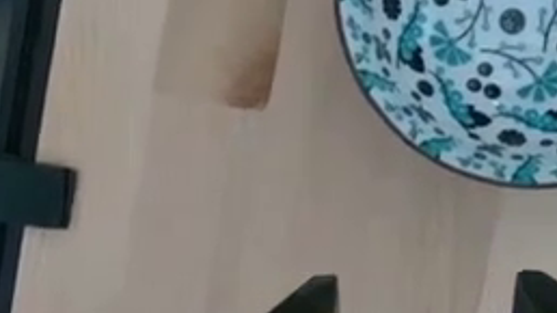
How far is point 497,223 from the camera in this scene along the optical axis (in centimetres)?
25.6

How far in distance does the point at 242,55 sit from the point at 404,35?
6.7 centimetres

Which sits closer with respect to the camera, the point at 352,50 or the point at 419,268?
the point at 352,50

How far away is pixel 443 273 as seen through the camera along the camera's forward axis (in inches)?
10.27

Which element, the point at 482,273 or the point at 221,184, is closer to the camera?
the point at 482,273

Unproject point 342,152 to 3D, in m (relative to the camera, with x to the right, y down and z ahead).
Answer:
(0.025, -0.002, 0.270)

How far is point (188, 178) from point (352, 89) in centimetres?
7.4

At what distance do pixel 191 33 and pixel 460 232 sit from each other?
0.131 metres

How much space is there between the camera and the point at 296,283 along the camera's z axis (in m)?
0.274

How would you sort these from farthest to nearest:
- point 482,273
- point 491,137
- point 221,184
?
point 221,184 > point 482,273 > point 491,137

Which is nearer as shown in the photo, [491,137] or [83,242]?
[491,137]

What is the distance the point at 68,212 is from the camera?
0.293 metres

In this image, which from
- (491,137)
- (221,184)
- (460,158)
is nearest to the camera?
(460,158)

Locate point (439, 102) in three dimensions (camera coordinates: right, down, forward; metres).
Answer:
(0.056, -0.019, 0.240)

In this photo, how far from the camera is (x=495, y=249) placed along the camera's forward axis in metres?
0.257

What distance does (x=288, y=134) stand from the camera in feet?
0.900

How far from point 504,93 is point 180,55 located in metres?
0.126

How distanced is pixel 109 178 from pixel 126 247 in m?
0.029

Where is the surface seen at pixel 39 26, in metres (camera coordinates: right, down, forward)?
(-0.096, -0.052, 0.297)

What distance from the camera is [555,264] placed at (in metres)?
0.251

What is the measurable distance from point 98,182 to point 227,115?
0.198 ft

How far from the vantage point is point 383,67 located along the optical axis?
8.82 inches

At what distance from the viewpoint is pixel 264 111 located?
0.907 feet
